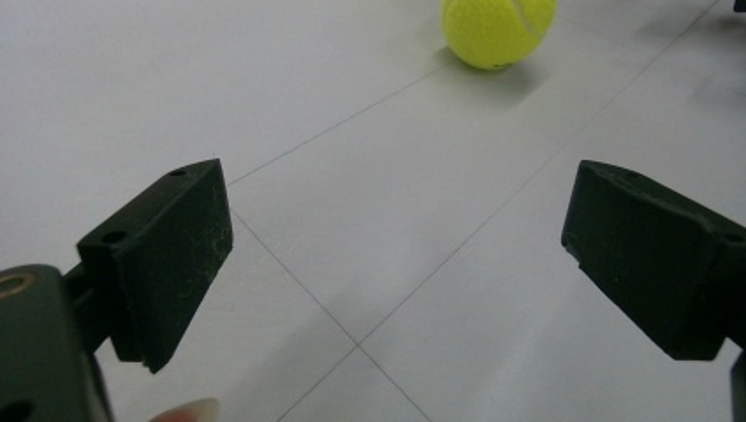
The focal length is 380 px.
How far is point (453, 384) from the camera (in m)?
0.120
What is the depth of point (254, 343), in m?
0.122
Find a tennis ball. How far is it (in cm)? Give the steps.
Position in the image: (495, 30)
Endpoints: (444, 34), (544, 34)
Apparent size = 544 - 444 = 100 px
True size ~ 5.6 cm
Depth = focal length * true size / apparent size = 380 * 5.6 / 100 = 21.3 cm
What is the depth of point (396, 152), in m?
0.186
